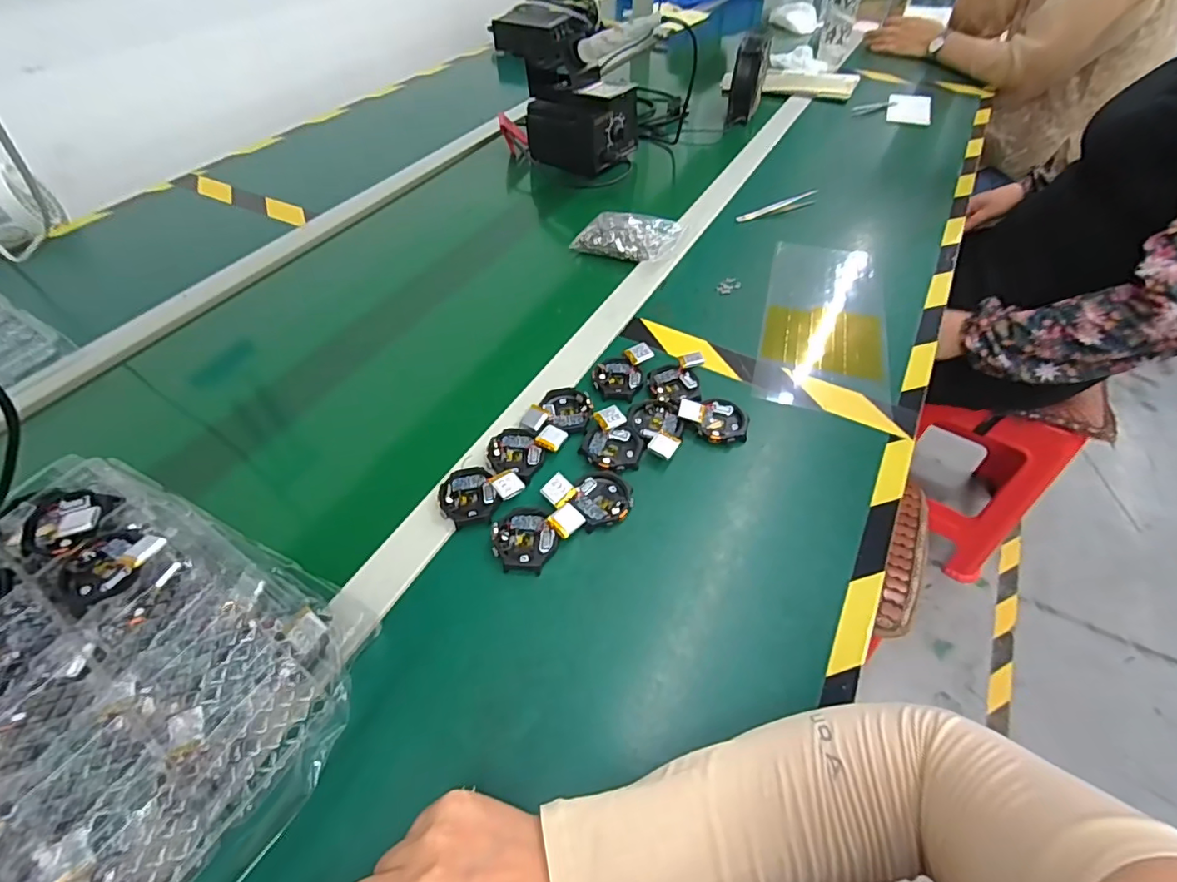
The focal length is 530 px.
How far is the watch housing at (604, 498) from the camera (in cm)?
42.4
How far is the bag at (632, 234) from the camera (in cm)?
67.4
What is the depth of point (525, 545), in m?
0.390
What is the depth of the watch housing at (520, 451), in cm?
44.8
